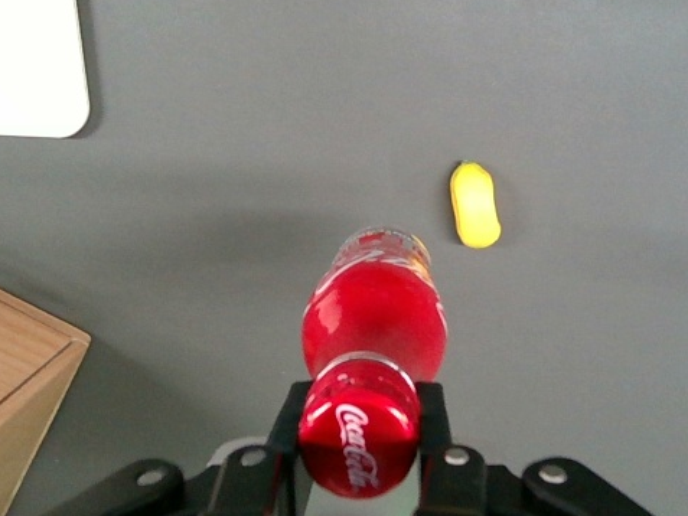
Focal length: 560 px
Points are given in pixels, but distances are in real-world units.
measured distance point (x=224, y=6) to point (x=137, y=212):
0.228 metres
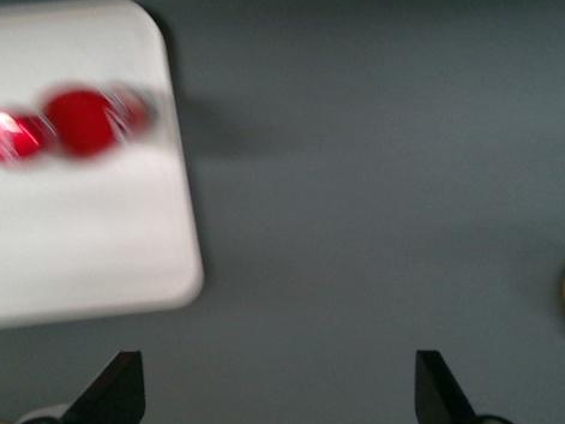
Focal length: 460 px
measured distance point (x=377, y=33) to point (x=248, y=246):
0.219 metres
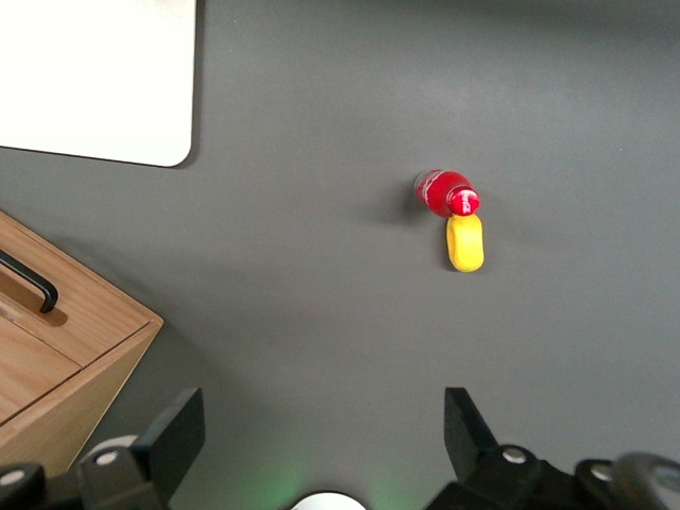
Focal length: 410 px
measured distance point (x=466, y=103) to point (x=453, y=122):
0.029 metres
